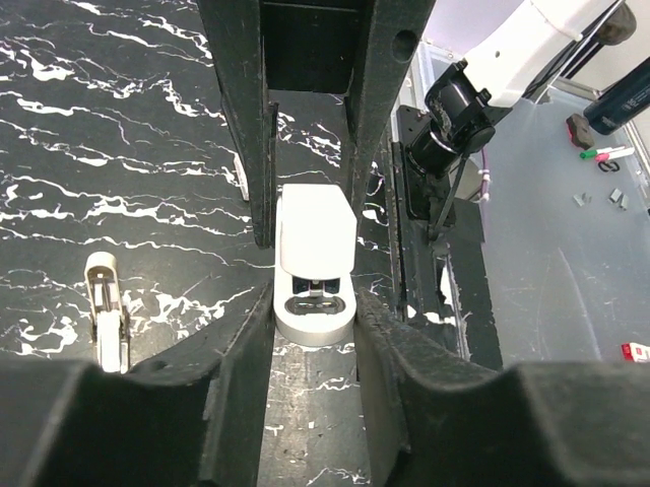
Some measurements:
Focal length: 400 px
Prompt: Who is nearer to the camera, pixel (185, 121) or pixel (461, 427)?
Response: pixel (461, 427)

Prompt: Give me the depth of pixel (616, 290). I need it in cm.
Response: 58.2 centimetres

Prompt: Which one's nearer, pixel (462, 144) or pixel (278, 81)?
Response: pixel (278, 81)

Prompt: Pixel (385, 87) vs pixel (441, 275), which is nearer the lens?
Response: pixel (385, 87)

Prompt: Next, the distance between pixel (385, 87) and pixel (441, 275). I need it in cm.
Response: 38.8 centimetres

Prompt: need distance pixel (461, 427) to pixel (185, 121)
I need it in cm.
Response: 48.9 centimetres

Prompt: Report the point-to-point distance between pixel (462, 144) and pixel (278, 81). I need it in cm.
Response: 35.2 centimetres

